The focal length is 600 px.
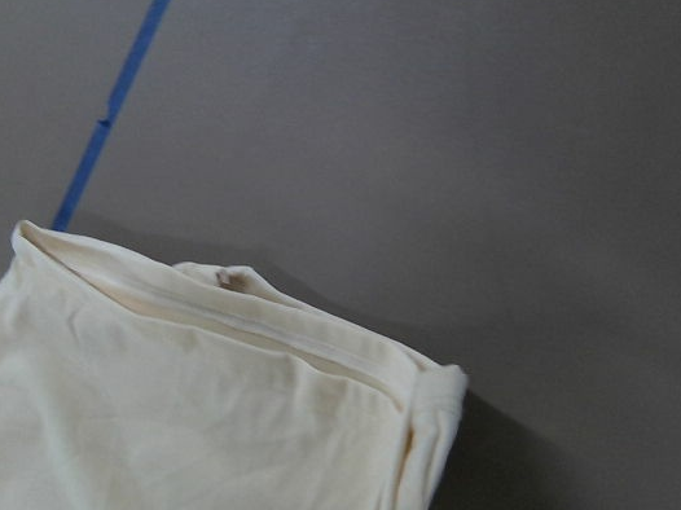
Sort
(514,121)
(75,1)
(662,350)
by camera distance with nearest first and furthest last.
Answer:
(662,350)
(514,121)
(75,1)

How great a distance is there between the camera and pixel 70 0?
0.342 meters

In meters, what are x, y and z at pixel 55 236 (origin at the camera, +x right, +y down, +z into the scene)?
(-0.153, -0.010, 0.319)

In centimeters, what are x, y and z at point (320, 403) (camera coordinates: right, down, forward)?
(-0.9, 6.7, 26.8)

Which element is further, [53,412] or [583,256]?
[53,412]

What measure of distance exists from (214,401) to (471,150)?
16.8cm

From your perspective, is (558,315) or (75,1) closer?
(558,315)

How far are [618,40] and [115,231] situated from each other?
259 millimetres

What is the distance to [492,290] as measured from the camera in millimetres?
262

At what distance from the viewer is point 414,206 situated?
27.4cm

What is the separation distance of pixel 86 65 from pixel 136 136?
0.055 metres

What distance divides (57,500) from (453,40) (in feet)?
0.996

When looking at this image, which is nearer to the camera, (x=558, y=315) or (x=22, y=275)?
(x=558, y=315)

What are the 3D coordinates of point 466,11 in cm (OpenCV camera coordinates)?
(5.6, -10.8, 26.8)

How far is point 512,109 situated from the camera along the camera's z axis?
0.855ft

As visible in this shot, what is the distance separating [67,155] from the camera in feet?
1.112

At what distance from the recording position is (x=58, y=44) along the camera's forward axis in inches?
13.51

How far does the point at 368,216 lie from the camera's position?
0.281 meters

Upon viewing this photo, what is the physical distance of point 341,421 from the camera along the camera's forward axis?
265 mm

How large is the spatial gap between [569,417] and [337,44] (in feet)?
0.649

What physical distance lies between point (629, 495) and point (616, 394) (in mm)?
41

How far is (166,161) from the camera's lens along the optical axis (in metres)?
0.318

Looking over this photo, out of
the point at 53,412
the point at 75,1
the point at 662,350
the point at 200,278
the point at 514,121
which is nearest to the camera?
the point at 662,350
